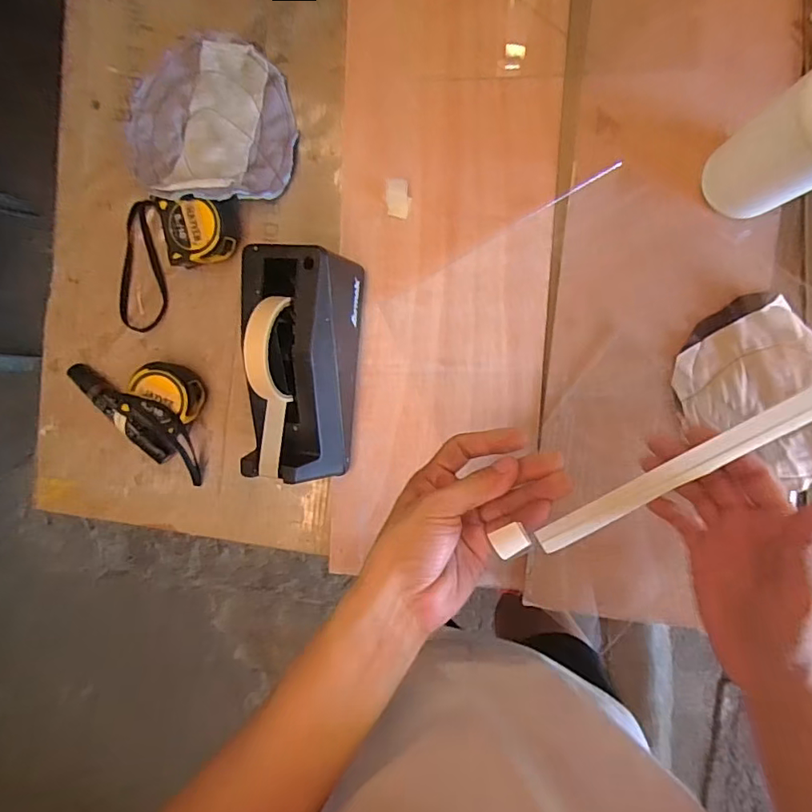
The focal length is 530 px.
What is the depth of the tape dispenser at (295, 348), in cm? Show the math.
Edges: (299, 244), (299, 484)
Physical span ~ 21.2 cm
Span in pixels = 484 - 244 = 240 px
Depth = focal length * physical span / span in pixels = 530 * 21.2 / 240 = 46.8 cm
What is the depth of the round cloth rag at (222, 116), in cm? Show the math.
Edges: (125, 127), (297, 127)
Physical span ~ 16.5 cm
Span in pixels = 297 - 125 = 172 px
Depth = focal length * physical span / span in pixels = 530 * 16.5 / 172 = 50.8 cm
